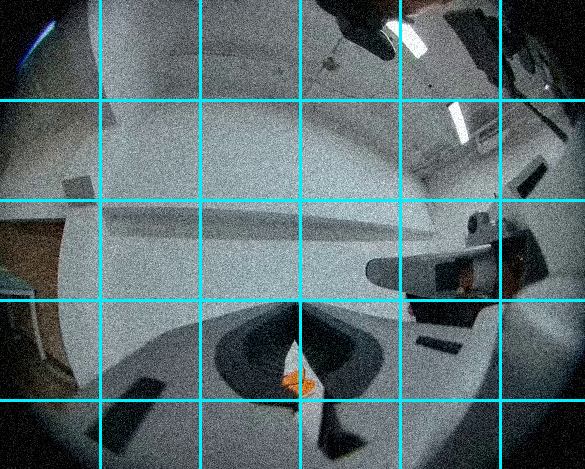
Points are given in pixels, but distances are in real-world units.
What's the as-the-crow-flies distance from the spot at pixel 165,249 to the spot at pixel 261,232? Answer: approximately 0.686 metres
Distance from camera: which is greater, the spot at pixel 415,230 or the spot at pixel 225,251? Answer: the spot at pixel 415,230
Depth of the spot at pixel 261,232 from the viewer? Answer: approximately 1.028 metres
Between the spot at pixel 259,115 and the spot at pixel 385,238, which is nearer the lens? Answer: the spot at pixel 259,115
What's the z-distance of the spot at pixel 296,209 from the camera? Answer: approximately 1.002 metres
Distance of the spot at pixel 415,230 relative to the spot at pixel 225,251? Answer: approximately 2.855 metres
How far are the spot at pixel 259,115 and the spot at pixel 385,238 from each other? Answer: approximately 2.153 metres
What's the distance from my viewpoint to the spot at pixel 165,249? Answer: approximately 0.725 metres
